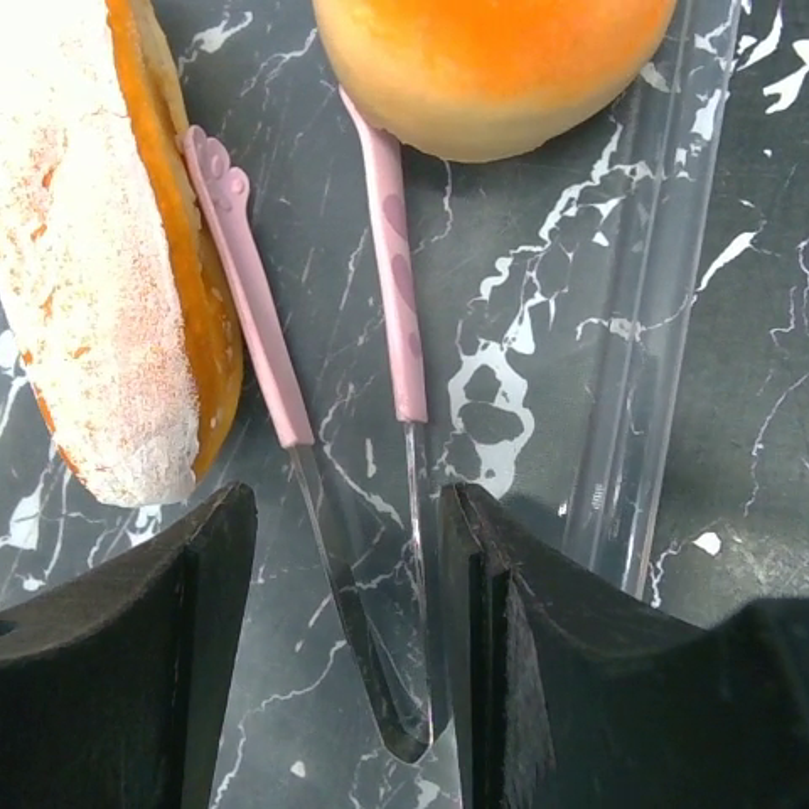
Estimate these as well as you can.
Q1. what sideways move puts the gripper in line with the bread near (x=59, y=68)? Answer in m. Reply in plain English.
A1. Something like 0.067 m left.

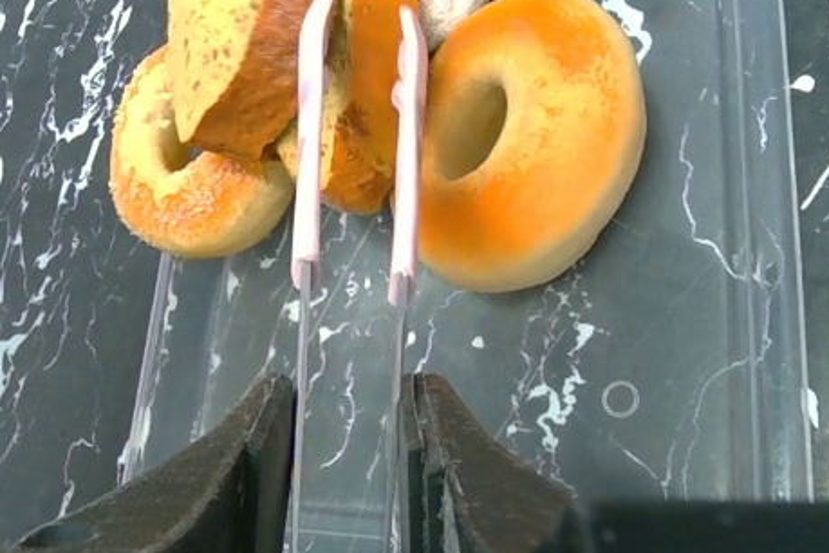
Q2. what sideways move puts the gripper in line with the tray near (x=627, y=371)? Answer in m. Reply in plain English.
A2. Something like 0.080 m right.

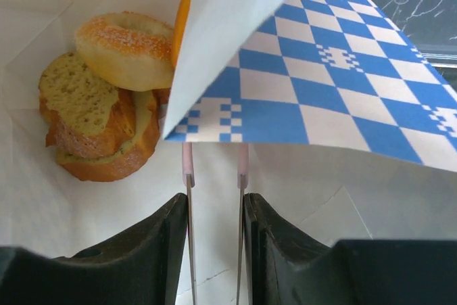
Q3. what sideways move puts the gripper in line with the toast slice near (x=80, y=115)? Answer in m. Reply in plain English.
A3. Something like 0.085 m left.

